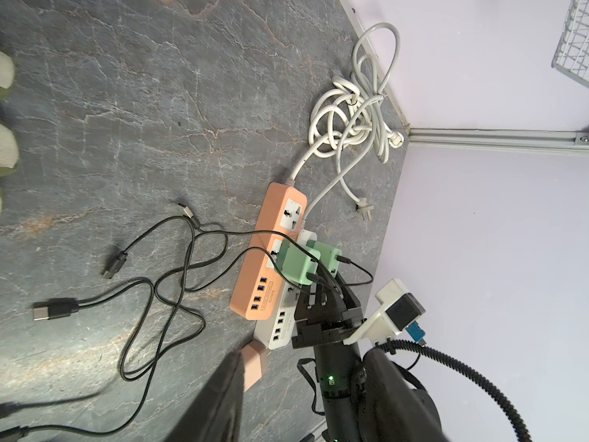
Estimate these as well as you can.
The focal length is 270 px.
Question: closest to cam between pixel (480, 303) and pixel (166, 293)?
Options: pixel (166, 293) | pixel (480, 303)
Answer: pixel (166, 293)

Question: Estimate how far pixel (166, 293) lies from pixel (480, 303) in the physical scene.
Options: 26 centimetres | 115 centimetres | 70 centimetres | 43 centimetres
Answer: 70 centimetres

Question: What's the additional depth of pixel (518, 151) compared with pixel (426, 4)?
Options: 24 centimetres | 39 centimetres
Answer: 24 centimetres

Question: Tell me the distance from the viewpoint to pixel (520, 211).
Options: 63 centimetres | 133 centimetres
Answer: 63 centimetres

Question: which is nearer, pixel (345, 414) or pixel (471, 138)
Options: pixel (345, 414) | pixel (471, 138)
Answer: pixel (345, 414)

